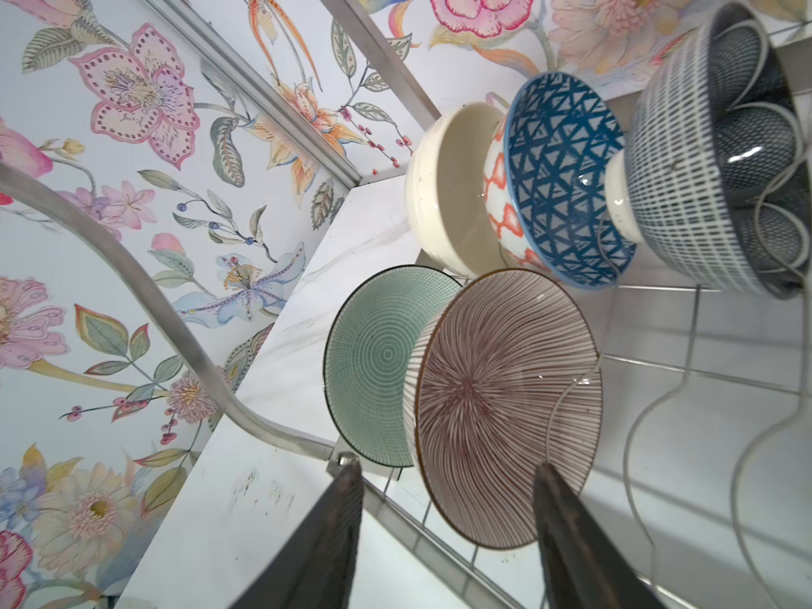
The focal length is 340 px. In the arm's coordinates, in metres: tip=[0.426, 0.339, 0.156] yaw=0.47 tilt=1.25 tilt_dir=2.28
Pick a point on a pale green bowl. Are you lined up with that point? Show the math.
Pale green bowl: pixel (375, 363)
Spot straight below the gripper: (595, 535)
Error right in the image ≈ -0.080 m
Error up in the image ≈ 0.080 m
Image right, in the arm's axes = (cos(yaw), sin(yaw)) = (cos(0.47), sin(0.47)) = (0.892, 0.453)
Image up, in the arm's axes = (-sin(yaw), cos(yaw)) = (-0.453, 0.892)
Move = error right × image right + error up × image up = -0.080 × (0.892, 0.453) + 0.080 × (-0.453, 0.892) = (-0.108, 0.035) m
Target = tip + move = (0.426, 0.339) + (-0.108, 0.035) = (0.318, 0.374) m
Length of the move = √((-0.108)² + 0.035²) = 0.114 m
Lined up (within 0.02 m)? 0.114 ≥ 0.02, so no
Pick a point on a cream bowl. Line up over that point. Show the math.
Cream bowl: pixel (443, 184)
Spot straight below the gripper: (595, 535)
Error right in the image ≈ -0.006 m
Error up in the image ≈ 0.154 m
Image right, in the arm's axes = (cos(yaw), sin(yaw)) = (cos(0.47), sin(0.47)) = (0.892, 0.453)
Image up, in the arm's axes = (-sin(yaw), cos(yaw)) = (-0.453, 0.892)
Move = error right × image right + error up × image up = -0.006 × (0.892, 0.453) + 0.154 × (-0.453, 0.892) = (-0.075, 0.135) m
Target = tip + move = (0.426, 0.339) + (-0.075, 0.135) = (0.351, 0.474) m
Length of the move = √((-0.075)² + 0.135²) = 0.154 m
Lined up before the move (within 0.02 m)? 0.154 ≥ 0.02, so no
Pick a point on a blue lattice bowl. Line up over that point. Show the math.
Blue lattice bowl: pixel (559, 179)
Spot straight below the gripper: (595, 535)
Error right in the image ≈ 0.050 m, ignoring height (the point only appears left of the landing spot because of the viewpoint)
Error up in the image ≈ 0.190 m
Image right, in the arm's axes = (cos(yaw), sin(yaw)) = (cos(0.47), sin(0.47)) = (0.892, 0.453)
Image up, in the arm's axes = (-sin(yaw), cos(yaw)) = (-0.453, 0.892)
Move = error right × image right + error up × image up = 0.050 × (0.892, 0.453) + 0.190 × (-0.453, 0.892) = (-0.041, 0.192) m
Target = tip + move = (0.426, 0.339) + (-0.041, 0.192) = (0.385, 0.531) m
Length of the move = √((-0.041)² + 0.192²) = 0.196 m
Lined up before the move (within 0.02 m)? 0.196 ≥ 0.02, so no
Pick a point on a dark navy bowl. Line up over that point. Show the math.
Dark navy bowl: pixel (717, 158)
Spot straight below the gripper: (595, 535)
Error right in the image ≈ 0.101 m
Error up in the image ≈ 0.079 m
Image right, in the arm's axes = (cos(yaw), sin(yaw)) = (cos(0.47), sin(0.47)) = (0.892, 0.453)
Image up, in the arm's axes = (-sin(yaw), cos(yaw)) = (-0.453, 0.892)
Move = error right × image right + error up × image up = 0.101 × (0.892, 0.453) + 0.079 × (-0.453, 0.892) = (0.054, 0.116) m
Target = tip + move = (0.426, 0.339) + (0.054, 0.116) = (0.480, 0.455) m
Length of the move = √(0.054² + 0.116²) = 0.128 m
Lined up before the move (within 0.02 m)? 0.128 ≥ 0.02, so no
